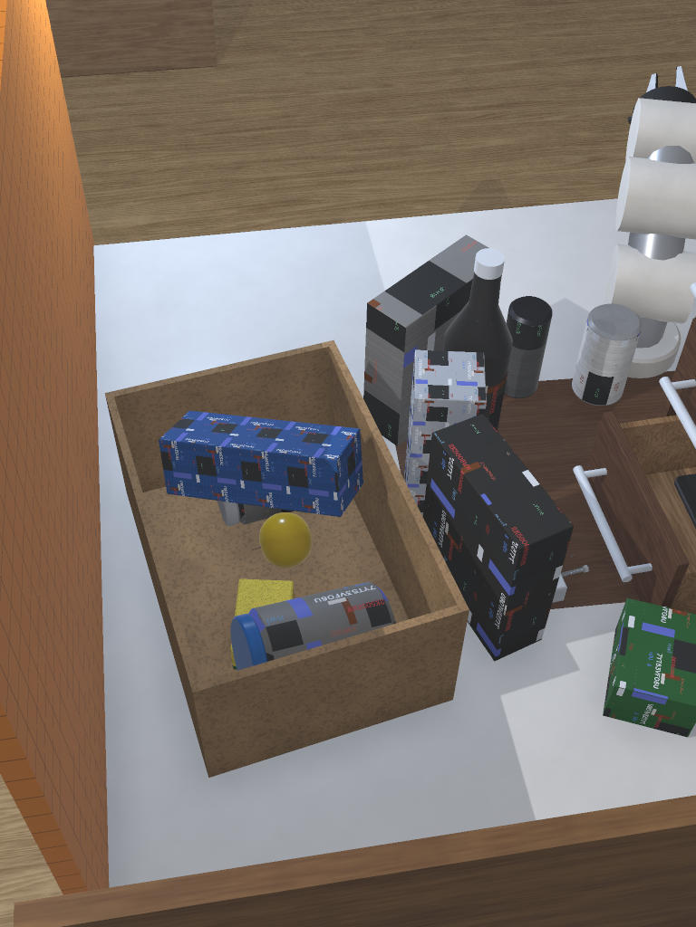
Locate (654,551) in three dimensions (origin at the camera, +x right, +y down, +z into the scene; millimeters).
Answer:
(320, 92, 1144)

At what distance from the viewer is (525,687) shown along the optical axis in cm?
114.3

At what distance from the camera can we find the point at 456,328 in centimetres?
119.2

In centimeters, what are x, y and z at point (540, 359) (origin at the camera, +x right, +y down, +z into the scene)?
(24.1, -13.0, 137.0)

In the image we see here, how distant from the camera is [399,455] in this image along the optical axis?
134.8cm

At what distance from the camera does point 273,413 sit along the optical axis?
1277mm

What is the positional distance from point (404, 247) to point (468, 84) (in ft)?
6.590

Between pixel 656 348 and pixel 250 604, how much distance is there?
649 millimetres

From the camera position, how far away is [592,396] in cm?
139.5

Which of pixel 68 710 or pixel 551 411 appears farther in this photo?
pixel 551 411

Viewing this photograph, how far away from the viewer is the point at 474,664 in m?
1.159

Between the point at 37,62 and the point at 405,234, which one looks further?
the point at 405,234

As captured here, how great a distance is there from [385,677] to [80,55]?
9.364ft

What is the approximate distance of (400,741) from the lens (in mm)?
1101

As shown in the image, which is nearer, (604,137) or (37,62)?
(37,62)

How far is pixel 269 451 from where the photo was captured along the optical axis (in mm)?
1097

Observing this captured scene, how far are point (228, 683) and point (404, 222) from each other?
2.998 ft

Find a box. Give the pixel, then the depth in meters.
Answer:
(495, 533), 1.046 meters
